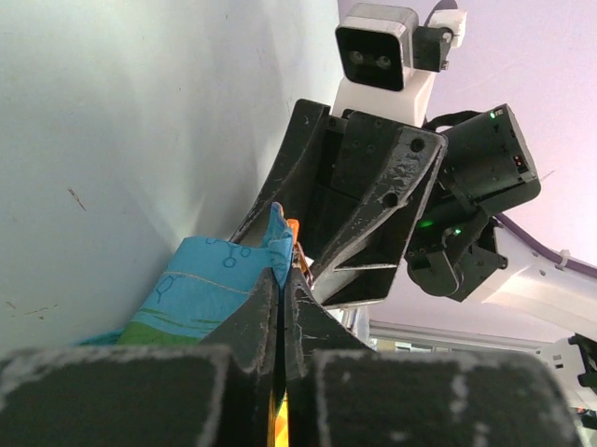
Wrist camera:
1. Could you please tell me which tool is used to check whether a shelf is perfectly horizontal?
A spirit level
2. Out of the point near column 204, row 279 and the spot at pixel column 353, row 86, which one is the farther away?
spot at pixel column 353, row 86
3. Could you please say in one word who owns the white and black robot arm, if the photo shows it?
Unknown
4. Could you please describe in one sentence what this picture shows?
A close-up robot gripper view shows a blue and green piece of material on a pale surface, with a black and white robot arm nearby.
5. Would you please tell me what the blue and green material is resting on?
It is resting on a pale, smooth surface.
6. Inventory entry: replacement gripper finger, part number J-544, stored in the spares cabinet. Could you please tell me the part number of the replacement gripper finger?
J-544
7. What's the spatial distance between the point near column 204, row 279 and the spot at pixel column 44, row 195? I need it in mm.
65
